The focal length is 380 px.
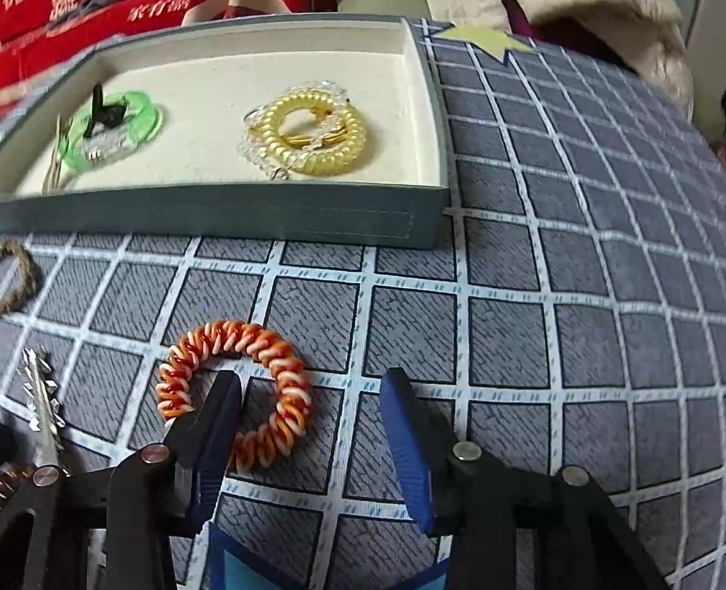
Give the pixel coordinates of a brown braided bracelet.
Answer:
[5, 277]

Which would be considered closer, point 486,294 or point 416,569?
point 416,569

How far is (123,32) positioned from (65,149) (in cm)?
92.2

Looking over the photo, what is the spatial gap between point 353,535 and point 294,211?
11.8 centimetres

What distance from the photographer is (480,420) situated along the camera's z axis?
0.125 metres

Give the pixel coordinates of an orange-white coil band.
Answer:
[235, 395]

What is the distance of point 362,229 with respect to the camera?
152 millimetres

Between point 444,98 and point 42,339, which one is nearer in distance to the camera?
point 42,339

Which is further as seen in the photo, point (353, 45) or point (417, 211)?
point (353, 45)

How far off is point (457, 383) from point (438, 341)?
18 mm

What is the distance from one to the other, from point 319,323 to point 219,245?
6.0cm

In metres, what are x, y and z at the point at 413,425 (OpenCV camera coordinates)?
(0.013, 0.031, 0.088)

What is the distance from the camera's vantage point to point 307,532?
103 millimetres

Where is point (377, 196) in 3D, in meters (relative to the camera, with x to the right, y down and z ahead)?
(0.006, -0.035, 0.135)

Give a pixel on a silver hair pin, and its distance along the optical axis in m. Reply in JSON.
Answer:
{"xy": [43, 408], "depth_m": 0.107}

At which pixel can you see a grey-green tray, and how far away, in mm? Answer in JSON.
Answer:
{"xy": [207, 209], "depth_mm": 143}

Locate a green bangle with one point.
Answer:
(120, 126)

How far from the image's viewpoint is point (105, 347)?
130mm

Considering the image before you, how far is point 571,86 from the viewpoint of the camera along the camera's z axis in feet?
0.877

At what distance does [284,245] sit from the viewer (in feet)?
0.524

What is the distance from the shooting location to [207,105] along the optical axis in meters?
0.217

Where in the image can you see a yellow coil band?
[312, 135]

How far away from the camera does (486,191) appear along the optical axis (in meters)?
0.183
